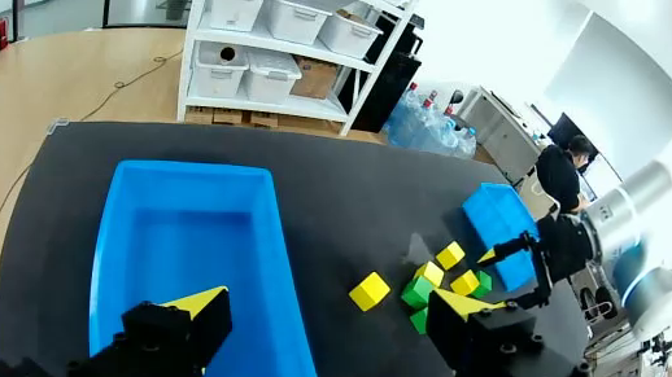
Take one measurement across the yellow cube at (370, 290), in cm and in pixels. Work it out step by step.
True size ≈ 4.2 cm
Endpoints: (356, 304), (383, 279)
Apparent size = √((383 - 356)² + (304 - 279)²) = 37 px
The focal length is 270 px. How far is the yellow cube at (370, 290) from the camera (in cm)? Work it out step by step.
Distance from the camera = focal length × true size / apparent size = 270 × 4.2 / 37 = 30.6 cm
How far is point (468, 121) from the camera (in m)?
2.701
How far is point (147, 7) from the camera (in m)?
1.770
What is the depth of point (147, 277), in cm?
22.2
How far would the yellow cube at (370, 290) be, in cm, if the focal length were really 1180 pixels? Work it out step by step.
Distance from the camera = focal length × true size / apparent size = 1180 × 4.2 / 37 = 133.9 cm
